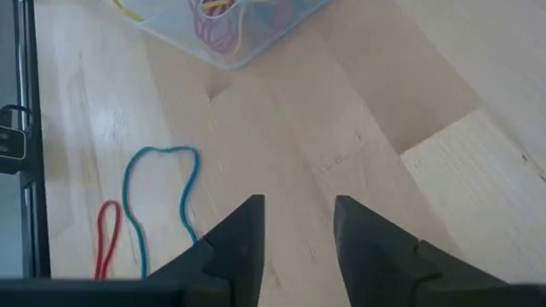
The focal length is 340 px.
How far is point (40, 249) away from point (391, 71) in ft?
1.200

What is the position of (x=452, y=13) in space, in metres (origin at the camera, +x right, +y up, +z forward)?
(0.098, 0.077, 0.188)

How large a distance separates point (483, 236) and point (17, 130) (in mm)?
463

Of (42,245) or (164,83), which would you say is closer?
(164,83)

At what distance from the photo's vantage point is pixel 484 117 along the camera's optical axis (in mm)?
167

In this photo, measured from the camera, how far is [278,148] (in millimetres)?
224

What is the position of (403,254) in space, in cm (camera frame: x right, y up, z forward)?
(2.6, -2.0, 6.8)

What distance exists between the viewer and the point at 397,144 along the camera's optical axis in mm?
185

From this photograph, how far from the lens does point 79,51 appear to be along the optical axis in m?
0.404

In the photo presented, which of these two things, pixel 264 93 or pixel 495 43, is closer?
pixel 495 43

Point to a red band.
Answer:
[104, 237]

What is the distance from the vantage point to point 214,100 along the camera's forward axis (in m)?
0.265

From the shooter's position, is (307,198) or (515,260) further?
(307,198)

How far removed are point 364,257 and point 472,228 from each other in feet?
0.344

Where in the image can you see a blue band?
[159,197]

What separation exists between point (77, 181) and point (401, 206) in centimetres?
30.7

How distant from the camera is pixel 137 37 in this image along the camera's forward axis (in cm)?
34.5

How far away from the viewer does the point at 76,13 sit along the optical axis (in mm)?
435

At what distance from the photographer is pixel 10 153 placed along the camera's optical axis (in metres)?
0.369
